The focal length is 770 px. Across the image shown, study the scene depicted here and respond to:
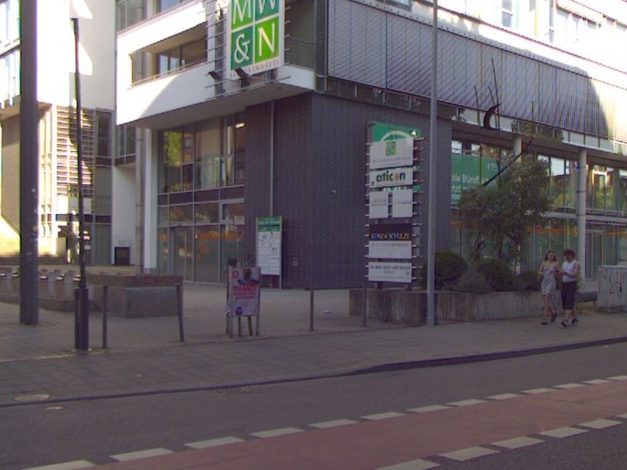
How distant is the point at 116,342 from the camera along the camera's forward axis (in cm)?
1274

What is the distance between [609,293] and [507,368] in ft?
36.3

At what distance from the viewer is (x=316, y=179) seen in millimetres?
24834

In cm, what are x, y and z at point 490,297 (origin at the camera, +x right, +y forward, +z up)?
(422, 1829, -144)

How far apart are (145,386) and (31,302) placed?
9560 mm

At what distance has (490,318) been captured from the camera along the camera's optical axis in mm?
17776

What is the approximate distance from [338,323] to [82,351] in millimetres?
6013

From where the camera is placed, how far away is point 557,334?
15773mm

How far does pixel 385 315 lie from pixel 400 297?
1.85 ft

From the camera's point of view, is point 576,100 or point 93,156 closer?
point 576,100

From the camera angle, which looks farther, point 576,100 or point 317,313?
point 576,100

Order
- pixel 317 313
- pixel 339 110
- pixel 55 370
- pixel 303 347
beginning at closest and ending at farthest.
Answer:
1. pixel 55 370
2. pixel 303 347
3. pixel 317 313
4. pixel 339 110

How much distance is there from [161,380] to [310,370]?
2.28 meters

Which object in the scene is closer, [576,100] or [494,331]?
[494,331]

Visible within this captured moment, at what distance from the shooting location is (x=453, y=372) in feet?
36.6

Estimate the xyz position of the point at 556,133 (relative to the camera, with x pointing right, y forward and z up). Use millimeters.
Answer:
(10794, 34256, 4340)

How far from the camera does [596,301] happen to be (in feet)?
77.1

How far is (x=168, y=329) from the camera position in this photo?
1450 cm

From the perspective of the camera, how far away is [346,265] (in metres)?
25.7

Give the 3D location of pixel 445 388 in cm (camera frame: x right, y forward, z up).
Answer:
(166, 963, -187)

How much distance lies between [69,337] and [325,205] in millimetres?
12998

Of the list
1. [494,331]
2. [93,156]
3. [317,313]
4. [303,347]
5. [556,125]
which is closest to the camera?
[303,347]

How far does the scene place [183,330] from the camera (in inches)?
563
